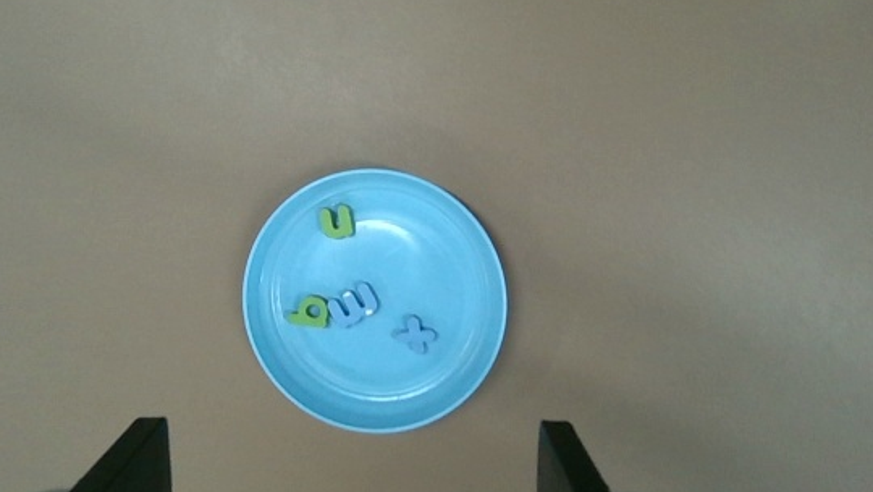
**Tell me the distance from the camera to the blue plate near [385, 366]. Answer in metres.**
0.493

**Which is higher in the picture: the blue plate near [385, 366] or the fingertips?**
the blue plate near [385, 366]

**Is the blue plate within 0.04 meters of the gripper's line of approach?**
no

